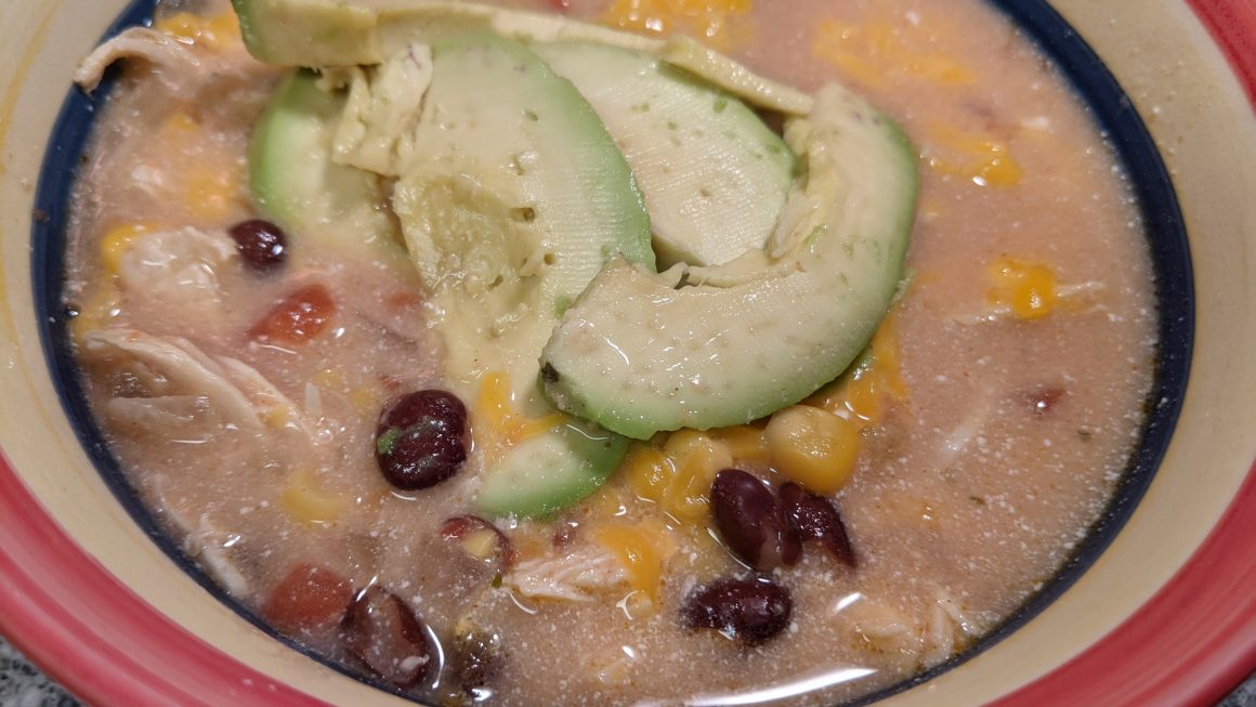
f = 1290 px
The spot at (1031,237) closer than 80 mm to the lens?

No

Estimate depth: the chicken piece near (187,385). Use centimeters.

It's 15.2 cm away.

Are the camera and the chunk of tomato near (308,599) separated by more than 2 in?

Yes

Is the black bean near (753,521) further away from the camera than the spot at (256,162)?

No

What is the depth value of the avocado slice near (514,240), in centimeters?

Roughly 15.5 cm from the viewpoint.

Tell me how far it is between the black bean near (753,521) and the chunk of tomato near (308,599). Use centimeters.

I get 4.9 cm.

